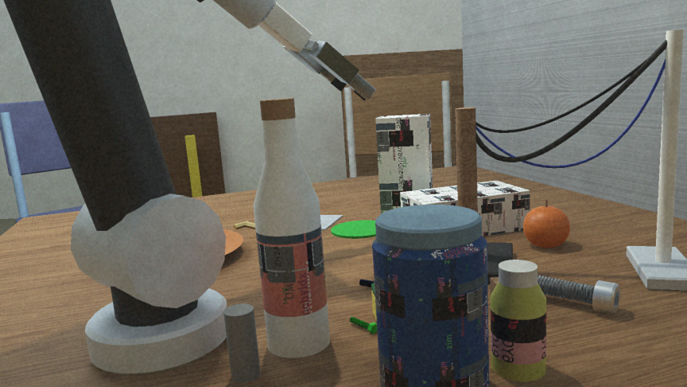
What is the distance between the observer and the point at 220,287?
68.7 cm

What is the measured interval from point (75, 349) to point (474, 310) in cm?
39.9

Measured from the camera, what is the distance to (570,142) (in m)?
1.062

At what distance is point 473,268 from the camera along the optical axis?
381 millimetres

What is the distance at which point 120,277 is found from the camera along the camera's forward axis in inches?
18.50

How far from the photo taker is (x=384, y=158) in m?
0.921

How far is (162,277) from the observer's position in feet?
1.570

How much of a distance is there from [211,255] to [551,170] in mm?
833

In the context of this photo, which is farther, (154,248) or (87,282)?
(87,282)

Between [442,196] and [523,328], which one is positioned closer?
[523,328]

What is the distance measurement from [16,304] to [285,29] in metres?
0.472

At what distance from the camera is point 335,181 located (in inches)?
53.02

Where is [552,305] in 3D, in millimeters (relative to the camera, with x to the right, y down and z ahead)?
(217, 116, 568)

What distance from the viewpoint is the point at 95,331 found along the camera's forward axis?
49.8 centimetres

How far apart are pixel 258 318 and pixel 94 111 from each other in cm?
27.0

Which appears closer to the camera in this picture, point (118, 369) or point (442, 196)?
point (118, 369)

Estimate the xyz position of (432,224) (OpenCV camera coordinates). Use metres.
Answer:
(0.062, 0.022, 0.383)
